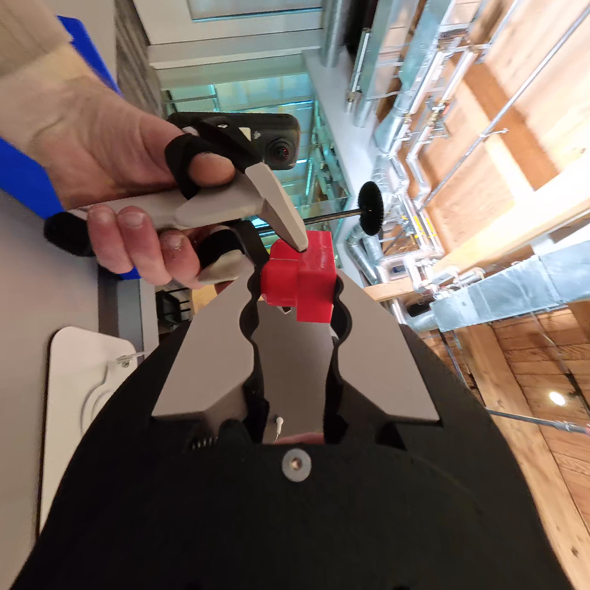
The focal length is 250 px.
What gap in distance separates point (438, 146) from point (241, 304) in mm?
3979

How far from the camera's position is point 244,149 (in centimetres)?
13.8

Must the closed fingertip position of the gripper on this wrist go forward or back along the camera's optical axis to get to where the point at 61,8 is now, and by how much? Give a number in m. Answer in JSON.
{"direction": "forward", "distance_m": 0.382}

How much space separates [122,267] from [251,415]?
245 millimetres

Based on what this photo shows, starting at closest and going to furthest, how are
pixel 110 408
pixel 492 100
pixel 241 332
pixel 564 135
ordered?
1. pixel 110 408
2. pixel 241 332
3. pixel 564 135
4. pixel 492 100

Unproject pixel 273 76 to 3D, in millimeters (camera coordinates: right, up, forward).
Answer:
(-359, 3673, 4164)

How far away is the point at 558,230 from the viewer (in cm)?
180.4

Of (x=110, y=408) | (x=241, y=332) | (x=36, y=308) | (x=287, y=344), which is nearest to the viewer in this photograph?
(x=110, y=408)

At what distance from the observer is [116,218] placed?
149mm

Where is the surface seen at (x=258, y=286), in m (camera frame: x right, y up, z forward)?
(-0.019, 0.004, 0.128)

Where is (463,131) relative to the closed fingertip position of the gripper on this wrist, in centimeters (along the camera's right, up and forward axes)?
(185.6, 178.4, 257.3)

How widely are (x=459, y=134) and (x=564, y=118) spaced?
3.331 feet

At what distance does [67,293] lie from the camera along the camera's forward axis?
31.8 centimetres

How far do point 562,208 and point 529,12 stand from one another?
1.741 meters

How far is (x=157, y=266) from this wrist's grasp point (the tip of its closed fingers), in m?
0.097

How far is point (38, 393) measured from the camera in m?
0.253

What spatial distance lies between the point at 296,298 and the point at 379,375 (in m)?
0.066

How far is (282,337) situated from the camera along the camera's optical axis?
416 millimetres

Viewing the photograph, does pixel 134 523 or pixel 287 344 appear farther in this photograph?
pixel 287 344

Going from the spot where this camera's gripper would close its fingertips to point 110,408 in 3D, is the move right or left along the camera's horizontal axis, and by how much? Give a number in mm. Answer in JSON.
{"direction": "left", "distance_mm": 48}

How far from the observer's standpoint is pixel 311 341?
1.589 feet

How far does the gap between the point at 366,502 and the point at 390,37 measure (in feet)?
12.907

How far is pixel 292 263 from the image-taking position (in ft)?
0.426

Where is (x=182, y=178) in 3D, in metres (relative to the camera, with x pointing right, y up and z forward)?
(-0.063, 0.065, 0.138)

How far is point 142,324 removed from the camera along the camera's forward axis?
48.7 cm

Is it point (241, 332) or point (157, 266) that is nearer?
point (241, 332)
